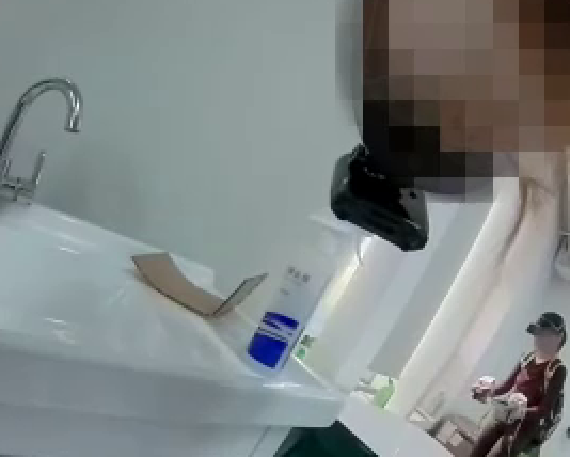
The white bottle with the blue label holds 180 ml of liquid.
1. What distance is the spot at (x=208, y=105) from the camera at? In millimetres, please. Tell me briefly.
Its depth is about 914 millimetres.
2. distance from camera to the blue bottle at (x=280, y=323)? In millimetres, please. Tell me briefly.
Maybe 415 millimetres.
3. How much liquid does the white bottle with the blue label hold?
The white bottle with the blue label holds 180 ml of liquid.
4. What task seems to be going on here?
Someone seems to be tidying or handling items on a counter by a sink, though the exact task isn't clear.
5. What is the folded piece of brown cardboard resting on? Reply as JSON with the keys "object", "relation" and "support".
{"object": "folded piece of brown cardboard", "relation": "on", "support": "white countertop"}
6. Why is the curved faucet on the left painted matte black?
The curved faucet on the left isn't matte black; it is shiny silver chrome.
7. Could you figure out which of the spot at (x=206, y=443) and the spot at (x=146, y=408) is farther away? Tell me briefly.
The spot at (x=206, y=443) sits farther back.
